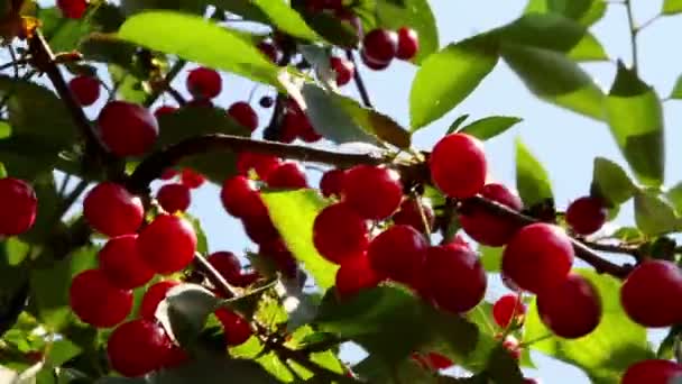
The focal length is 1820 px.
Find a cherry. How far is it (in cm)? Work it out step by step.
Pixel: (537, 257)
Endpoints: (507, 276), (568, 237)
Apparent span = √((568 - 507)² + (276 - 237)²) = 72 px
Real span ≈ 2.0 cm
Depth = focal length · real span / apparent span = 1820 · 2.0 / 72 = 50.6 cm
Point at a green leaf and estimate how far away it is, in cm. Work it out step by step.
Pixel: (199, 44)
Endpoints: (126, 20), (279, 70)
Apparent span = √((279 - 126)² + (70 - 20)²) = 161 px
Real span ≈ 4.5 cm
Depth = focal length · real span / apparent span = 1820 · 4.5 / 161 = 50.9 cm
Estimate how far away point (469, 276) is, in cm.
49.7
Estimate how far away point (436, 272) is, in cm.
49.8
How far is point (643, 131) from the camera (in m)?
0.489
